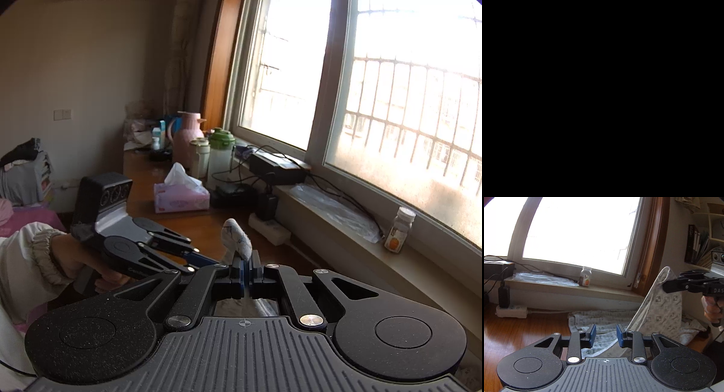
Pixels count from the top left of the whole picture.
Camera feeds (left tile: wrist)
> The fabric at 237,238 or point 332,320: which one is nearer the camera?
point 332,320
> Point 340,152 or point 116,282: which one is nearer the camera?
point 116,282
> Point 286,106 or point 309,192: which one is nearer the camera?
point 309,192
